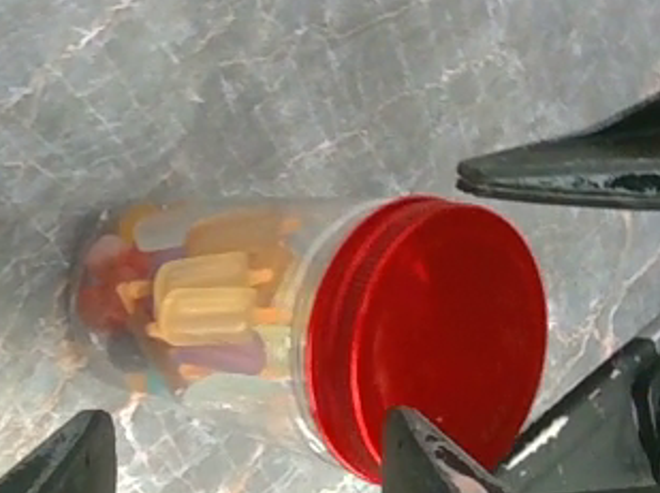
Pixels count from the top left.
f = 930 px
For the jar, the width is five centimetres.
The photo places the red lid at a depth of nineteen centimetres.
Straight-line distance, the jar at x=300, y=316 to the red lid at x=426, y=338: three centimetres.
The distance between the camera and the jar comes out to nineteen centimetres.
